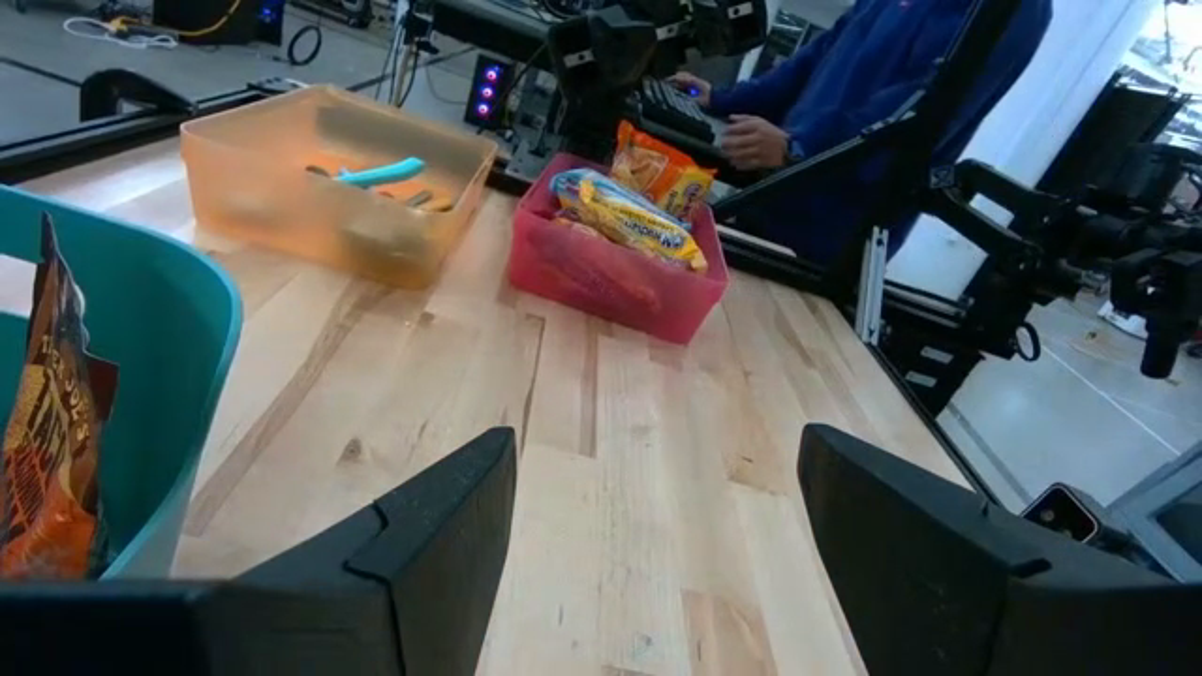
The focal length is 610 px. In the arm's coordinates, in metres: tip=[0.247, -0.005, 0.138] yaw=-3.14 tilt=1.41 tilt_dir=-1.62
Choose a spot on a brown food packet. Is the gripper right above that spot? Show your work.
Brown food packet: at (68, 378)
Spot straight below the gripper: below the picture
Error right in the picture ≈ -0.132 m
Error up in the picture ≈ 0.037 m
Picture right, in the arm's axes = (cos(yaw), sin(yaw)) = (cos(-3.14), sin(-3.14)) = (-1.000, -0.002)
Picture up, in the arm's axes = (-sin(yaw), cos(yaw)) = (0.002, -1.000)
Move = error right × picture right + error up × picture up = -0.132 × (-1.000, -0.002) + 0.037 × (0.002, -1.000) = (0.132, -0.037) m
Goal = tip + move = (0.247, -0.005) + (0.132, -0.037) = (0.379, -0.042) m
Distance to move = √(0.132² + (-0.037)²) = 0.137 m
Lined up (within 0.02 m)? 0.137 ≥ 0.02, so no
